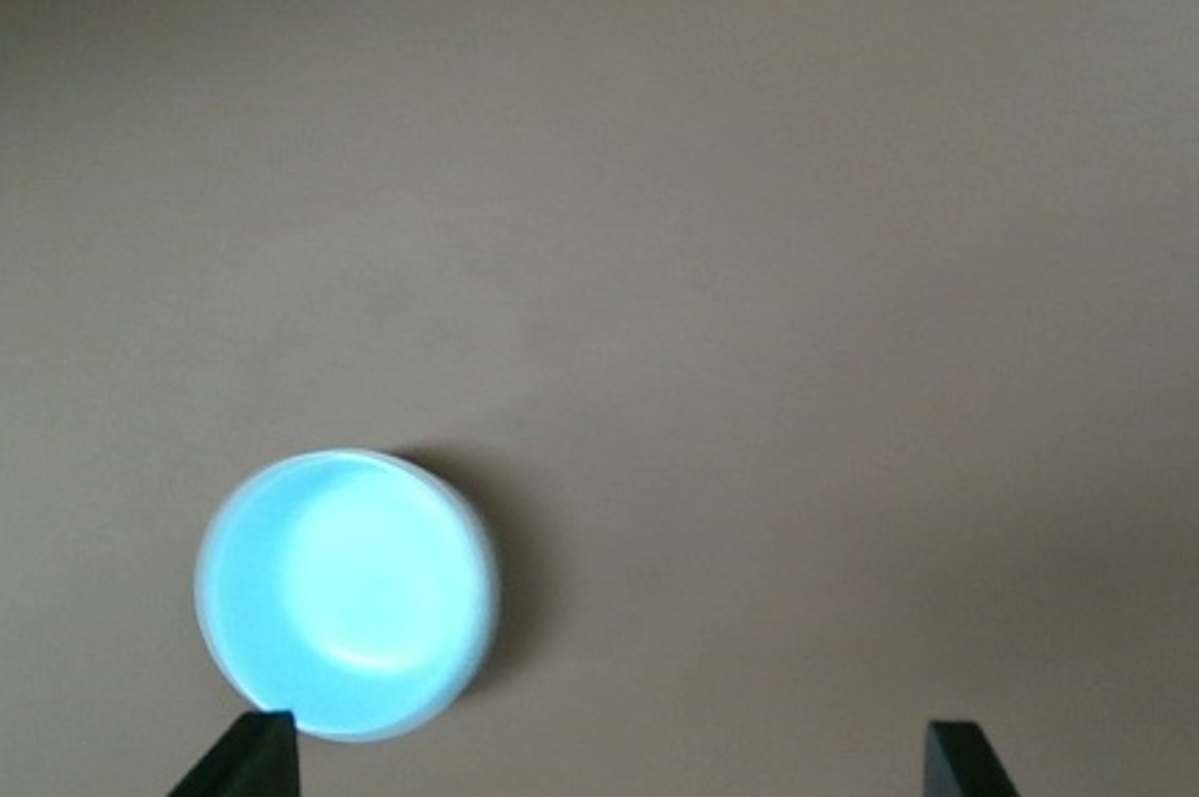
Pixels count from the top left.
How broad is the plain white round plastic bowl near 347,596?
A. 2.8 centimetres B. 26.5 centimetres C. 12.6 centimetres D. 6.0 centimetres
C
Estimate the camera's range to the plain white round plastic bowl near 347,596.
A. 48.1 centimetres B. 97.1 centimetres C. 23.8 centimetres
A
